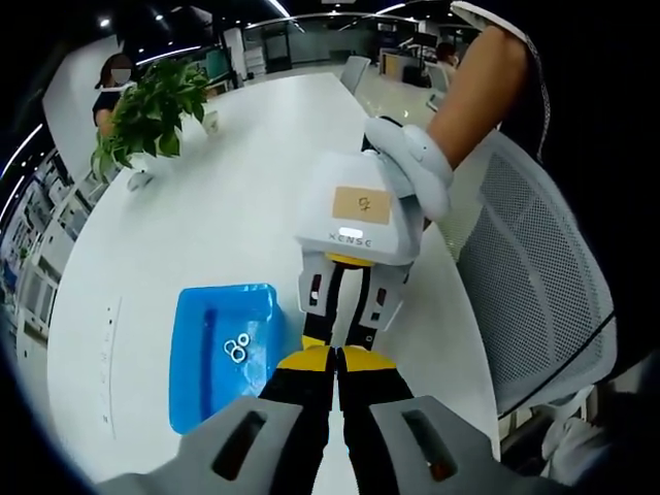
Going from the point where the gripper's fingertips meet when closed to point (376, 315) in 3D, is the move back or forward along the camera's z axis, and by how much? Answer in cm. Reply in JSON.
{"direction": "forward", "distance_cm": 5.0}

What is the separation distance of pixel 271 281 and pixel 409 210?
21.0 cm

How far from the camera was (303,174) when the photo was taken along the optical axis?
1.303 feet

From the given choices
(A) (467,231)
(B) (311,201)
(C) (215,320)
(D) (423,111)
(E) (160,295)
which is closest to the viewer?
(B) (311,201)

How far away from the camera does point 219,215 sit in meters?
0.348

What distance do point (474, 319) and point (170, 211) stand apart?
577 mm

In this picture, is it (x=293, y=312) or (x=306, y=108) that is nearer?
(x=293, y=312)

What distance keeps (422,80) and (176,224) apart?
5313 millimetres

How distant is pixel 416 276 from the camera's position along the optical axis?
0.260 meters

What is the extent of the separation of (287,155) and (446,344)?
46.2 centimetres

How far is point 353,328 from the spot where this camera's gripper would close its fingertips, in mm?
56

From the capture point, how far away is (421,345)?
0.686ft

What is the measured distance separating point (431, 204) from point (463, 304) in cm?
20.2

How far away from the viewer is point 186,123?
82.3 cm

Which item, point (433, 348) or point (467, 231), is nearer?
point (433, 348)

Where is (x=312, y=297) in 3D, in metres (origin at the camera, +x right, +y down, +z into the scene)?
(-0.017, 0.040, 0.175)

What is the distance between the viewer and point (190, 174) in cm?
45.2

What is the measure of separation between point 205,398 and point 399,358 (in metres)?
0.226

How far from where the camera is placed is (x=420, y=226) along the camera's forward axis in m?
0.117

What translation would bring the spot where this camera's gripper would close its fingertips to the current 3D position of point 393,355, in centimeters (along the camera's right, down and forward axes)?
(6.0, 5.6, 9.1)

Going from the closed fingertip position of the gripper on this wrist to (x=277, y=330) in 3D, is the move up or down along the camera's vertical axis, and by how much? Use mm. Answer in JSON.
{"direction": "down", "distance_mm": 25}

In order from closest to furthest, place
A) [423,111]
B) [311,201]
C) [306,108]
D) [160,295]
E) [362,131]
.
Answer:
[311,201] → [160,295] → [362,131] → [306,108] → [423,111]

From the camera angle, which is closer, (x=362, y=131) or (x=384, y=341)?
(x=384, y=341)

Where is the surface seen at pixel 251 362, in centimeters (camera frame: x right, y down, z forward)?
(-9.2, 12.7, 20.5)

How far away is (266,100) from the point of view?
79.9cm

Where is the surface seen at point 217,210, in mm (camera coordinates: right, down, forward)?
(-215, -69, 355)

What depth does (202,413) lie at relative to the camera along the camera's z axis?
0.159 m
